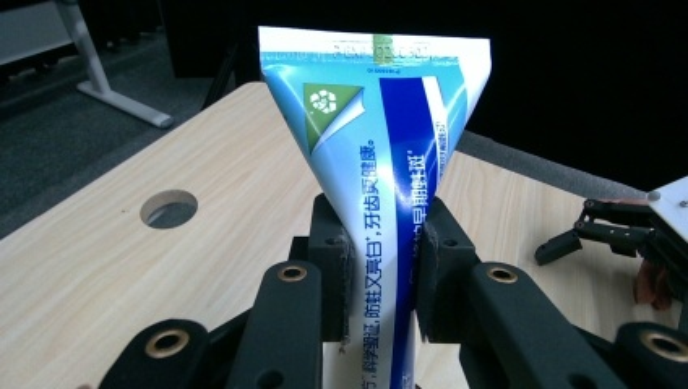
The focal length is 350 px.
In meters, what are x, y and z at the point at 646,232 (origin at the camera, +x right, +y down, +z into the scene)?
(0.241, 0.030, 0.278)

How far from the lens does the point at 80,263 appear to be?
276mm

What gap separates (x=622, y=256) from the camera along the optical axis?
35.4cm

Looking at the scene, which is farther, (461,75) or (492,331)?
(461,75)

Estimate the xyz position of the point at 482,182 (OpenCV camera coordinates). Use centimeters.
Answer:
(16.2, -1.5, 41.1)

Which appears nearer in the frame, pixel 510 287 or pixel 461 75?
pixel 510 287

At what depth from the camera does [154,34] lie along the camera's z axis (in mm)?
2114

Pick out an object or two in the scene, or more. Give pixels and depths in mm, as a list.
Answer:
- toothpaste tube (382, 161): 84 mm

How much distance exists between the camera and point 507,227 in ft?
1.20

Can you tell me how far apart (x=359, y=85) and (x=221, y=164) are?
321mm

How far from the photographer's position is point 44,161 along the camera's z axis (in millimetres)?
1267

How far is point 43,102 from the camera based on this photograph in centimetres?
151.0

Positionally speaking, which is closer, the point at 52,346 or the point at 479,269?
the point at 479,269

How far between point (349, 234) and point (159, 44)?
2.39m

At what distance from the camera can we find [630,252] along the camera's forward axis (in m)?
0.31

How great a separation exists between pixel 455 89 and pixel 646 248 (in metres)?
0.29

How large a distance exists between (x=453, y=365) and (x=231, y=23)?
5.027 ft

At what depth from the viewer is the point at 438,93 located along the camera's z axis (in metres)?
0.09
